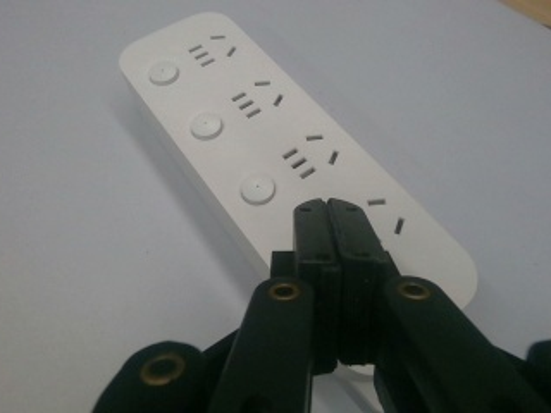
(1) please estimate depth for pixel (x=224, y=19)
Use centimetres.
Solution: 20.7
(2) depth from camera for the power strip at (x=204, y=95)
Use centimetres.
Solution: 18.2
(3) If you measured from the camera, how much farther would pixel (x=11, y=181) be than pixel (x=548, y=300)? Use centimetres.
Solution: 3.1
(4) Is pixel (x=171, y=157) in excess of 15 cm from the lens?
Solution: Yes.
